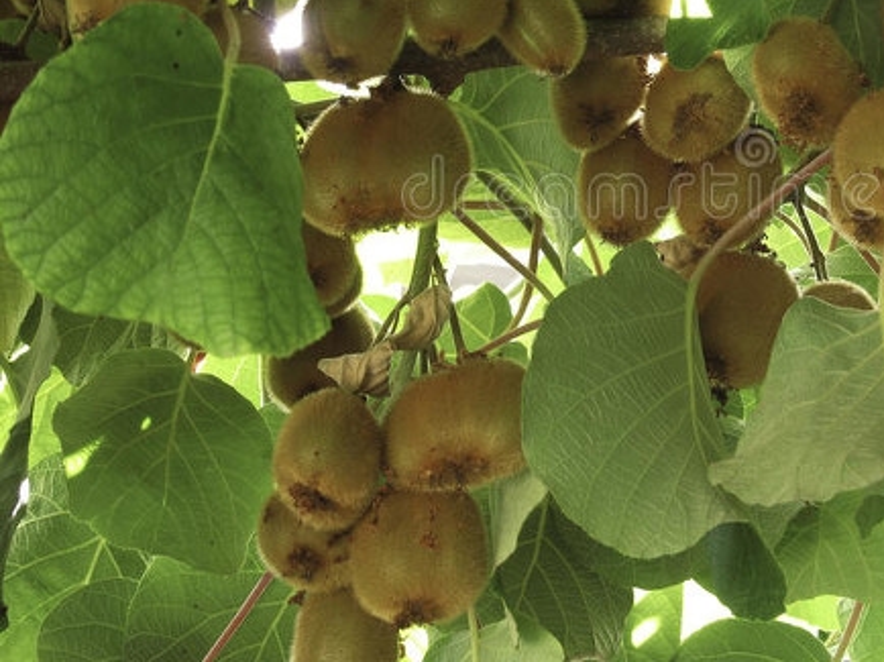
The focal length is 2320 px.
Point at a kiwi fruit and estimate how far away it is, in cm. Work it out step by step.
Pixel: (383, 161)
Edges: (304, 192), (465, 131)
Size in pixels = √((465 - 304)² + (192 - 131)²) = 172 px
Actual size ≈ 6.4 cm
Distance from the camera = focal length · actual size / size in pixels = 2320 · 6.4 / 172 = 86.3 cm
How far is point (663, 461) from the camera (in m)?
0.870
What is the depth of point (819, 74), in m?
0.855
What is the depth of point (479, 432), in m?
0.860
